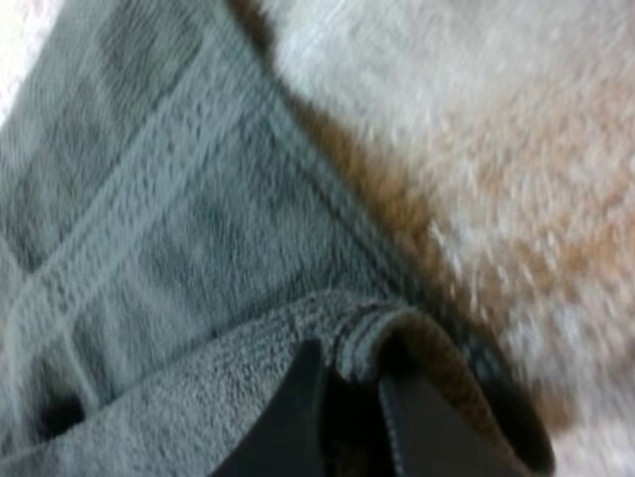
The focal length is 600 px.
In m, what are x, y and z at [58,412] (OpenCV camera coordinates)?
(-0.091, 0.056, 0.207)

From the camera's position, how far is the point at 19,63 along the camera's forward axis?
0.236m

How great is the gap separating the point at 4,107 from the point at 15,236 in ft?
0.184

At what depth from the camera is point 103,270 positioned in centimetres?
18.0

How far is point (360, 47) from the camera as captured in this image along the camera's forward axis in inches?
6.12

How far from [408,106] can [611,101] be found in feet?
0.151

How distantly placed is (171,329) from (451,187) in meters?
0.084

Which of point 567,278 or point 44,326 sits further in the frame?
point 44,326

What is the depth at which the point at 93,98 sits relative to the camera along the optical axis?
6.97 inches

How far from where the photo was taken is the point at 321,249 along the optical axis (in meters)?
0.137

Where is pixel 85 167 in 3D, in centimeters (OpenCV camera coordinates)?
(-7.2, -2.4, 18.3)

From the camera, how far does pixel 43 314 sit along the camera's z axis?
0.660 feet

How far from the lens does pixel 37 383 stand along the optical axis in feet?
0.690

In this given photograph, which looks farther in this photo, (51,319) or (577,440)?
(51,319)

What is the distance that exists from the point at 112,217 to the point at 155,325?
3.4 centimetres

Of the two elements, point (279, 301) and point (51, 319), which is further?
point (51, 319)

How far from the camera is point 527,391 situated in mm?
137

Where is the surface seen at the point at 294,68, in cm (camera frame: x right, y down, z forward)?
(-0.8, -4.9, 16.6)

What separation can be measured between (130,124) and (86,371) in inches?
3.13

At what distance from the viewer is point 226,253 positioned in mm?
152

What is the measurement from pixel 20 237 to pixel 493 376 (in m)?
0.160
